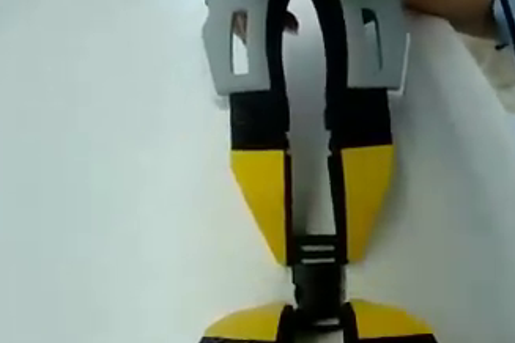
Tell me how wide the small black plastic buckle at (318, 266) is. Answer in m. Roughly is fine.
0.02 m
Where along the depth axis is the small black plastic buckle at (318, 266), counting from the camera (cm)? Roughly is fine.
13 cm
